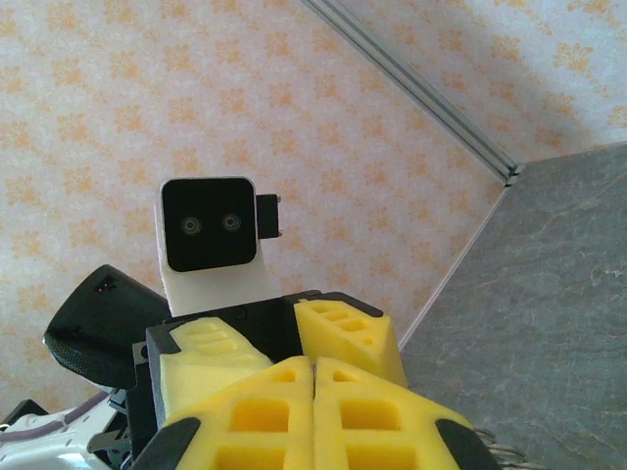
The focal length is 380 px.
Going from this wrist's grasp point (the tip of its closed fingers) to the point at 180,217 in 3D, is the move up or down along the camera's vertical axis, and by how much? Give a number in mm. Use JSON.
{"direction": "up", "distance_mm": 41}

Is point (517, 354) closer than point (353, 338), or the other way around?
point (353, 338)

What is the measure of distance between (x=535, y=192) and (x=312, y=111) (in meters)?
0.438

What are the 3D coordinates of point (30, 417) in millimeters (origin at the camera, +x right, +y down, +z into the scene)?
(-266, 173, 353)

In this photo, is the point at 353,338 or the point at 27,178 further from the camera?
the point at 27,178

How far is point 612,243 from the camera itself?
47.5cm

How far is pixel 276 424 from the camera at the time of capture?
7.2cm

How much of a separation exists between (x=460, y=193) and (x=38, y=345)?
0.873 metres

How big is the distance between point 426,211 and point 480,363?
0.364 meters

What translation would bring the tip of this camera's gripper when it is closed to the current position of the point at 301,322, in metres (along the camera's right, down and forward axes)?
(-0.007, 0.002, 0.063)

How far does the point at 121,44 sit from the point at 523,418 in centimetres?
83.9

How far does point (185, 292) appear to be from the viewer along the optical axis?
17.7 centimetres

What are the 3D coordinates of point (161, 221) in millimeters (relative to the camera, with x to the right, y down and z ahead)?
(-66, -4, 162)

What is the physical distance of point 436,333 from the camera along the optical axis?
65.5cm

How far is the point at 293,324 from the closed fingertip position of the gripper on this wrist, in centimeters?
7.6

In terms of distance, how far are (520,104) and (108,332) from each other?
0.698 metres

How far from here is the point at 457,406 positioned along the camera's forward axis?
1.699 ft

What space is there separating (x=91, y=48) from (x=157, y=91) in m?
0.129

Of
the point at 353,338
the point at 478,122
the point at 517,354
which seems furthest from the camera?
the point at 478,122

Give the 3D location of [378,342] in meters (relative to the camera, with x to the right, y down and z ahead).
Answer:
(0.019, 0.034, 0.118)

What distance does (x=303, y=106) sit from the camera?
2.463 feet

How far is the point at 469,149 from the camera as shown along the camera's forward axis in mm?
820

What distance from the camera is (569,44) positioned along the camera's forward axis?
1.648ft

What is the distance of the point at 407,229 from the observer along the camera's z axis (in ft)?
2.650

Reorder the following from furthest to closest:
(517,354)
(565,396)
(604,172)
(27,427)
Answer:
(604,172)
(517,354)
(565,396)
(27,427)

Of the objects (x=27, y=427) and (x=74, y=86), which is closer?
(x=27, y=427)

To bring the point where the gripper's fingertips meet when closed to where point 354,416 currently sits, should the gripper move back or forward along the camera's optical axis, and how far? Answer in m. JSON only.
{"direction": "back", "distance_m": 0.022}
